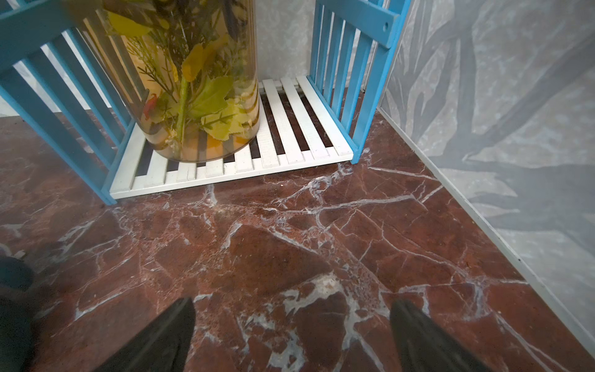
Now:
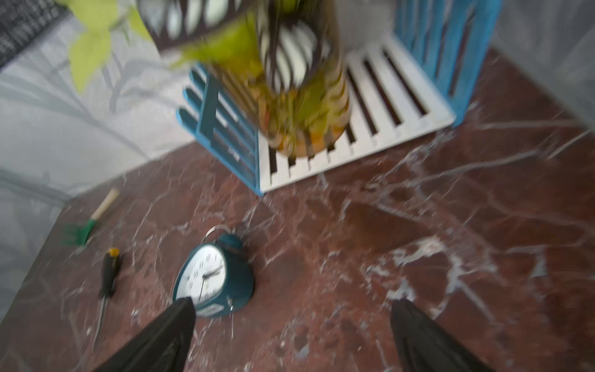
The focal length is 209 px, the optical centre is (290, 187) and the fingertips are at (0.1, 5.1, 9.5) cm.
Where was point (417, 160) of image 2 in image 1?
[319, 189]
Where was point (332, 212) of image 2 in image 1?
[214, 237]
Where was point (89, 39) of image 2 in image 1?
out of view
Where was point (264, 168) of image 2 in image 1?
[127, 167]
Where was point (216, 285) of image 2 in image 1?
out of view
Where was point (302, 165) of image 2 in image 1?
[186, 171]
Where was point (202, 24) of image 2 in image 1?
out of view
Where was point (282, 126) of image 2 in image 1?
[170, 119]
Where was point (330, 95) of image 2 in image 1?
[238, 99]
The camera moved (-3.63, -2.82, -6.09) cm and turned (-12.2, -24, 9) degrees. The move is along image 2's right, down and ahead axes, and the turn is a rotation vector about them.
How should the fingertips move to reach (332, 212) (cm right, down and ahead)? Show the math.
Same point in image 1: (214, 237)
Lens distortion: small
With the camera's turn undone = (214, 237) rotated by (12.2, 24, -9) degrees = (310, 193)
Disparity in x = 310 - 332 = -22 px
Pixels from centre = 310 - 290 = 20 px
Depth = (focal length * move right - pixels from centre * move ahead) / disparity = (209 * (-3.63) - 20 * (-6.09)) / (-22) = (-758.67 - (-121.8)) / (-22) = -636.87 / (-22) = 28.9 cm
Right of the camera: about 5.8 cm
Down from the camera: about 3.2 cm
From the fingertips = (right, down, depth) - fingertips = (5.8, 3.2, 28.9) - (0.1, 5.1, 9.5) = (5.7, -1.9, 19.4) cm
Between the fingers? no
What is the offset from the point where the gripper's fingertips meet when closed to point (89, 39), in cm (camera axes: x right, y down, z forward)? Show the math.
Same point in image 1: out of view, so can't triangulate
Depth: about 15.2 cm
Right of the camera: about -14.7 cm
Down from the camera: about -10.1 cm
From the fingertips = (right, down, depth) - fingertips = (-14.7, -10.1, 15.2) - (0.1, 5.1, 9.5) = (-14.8, -15.2, 5.7) cm
Between the fingers? no
